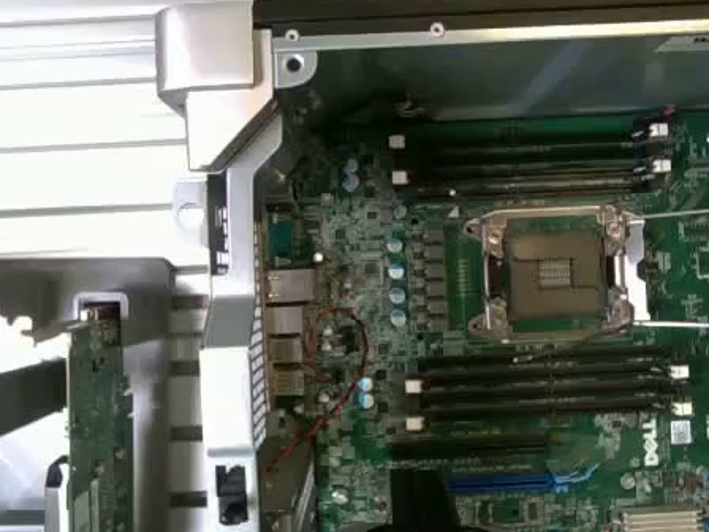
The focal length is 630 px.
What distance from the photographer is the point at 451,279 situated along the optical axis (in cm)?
36.2

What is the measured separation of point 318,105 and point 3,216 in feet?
0.733

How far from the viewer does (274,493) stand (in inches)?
10.73

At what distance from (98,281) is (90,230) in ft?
0.111

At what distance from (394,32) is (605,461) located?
0.903 feet

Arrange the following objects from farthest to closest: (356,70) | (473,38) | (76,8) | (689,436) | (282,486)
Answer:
1. (76,8)
2. (689,436)
3. (282,486)
4. (356,70)
5. (473,38)

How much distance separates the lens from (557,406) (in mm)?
357

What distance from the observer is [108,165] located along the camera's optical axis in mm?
388

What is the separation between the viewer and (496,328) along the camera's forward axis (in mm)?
358

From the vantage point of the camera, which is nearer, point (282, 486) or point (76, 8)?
point (282, 486)

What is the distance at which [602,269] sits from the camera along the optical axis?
0.358 metres

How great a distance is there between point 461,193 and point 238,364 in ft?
0.642

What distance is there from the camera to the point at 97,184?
0.388 metres

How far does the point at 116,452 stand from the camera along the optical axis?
343 millimetres

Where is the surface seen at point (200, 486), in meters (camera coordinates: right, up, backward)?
(-0.094, -0.134, -0.382)

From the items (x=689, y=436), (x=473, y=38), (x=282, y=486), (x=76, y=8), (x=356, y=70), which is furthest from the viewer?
(x=76, y=8)

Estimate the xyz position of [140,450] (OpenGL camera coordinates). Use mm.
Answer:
(-128, -110, -375)

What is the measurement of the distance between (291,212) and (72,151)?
0.148 metres

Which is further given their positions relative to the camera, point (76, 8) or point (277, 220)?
point (76, 8)

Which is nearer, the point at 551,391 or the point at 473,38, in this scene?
the point at 473,38

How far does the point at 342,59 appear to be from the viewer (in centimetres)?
22.5

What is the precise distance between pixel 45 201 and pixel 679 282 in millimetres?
387

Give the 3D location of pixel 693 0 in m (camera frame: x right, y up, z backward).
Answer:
(0.119, 0.093, -0.211)
